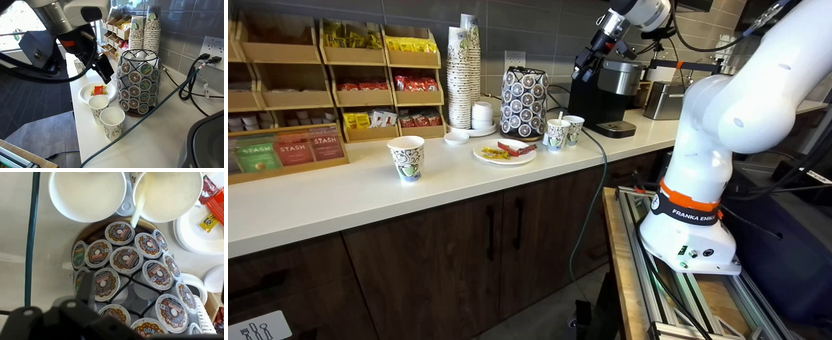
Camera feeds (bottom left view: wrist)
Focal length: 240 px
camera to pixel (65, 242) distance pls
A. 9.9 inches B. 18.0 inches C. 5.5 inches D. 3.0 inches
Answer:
B.
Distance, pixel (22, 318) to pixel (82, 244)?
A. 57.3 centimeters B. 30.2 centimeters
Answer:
B.
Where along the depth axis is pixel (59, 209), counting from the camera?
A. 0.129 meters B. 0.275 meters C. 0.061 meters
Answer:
B.
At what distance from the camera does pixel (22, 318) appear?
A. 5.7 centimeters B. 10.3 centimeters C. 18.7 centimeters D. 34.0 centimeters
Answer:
B.
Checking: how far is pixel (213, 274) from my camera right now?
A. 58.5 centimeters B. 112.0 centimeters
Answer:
A.
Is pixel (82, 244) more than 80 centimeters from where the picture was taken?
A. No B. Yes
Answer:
A.
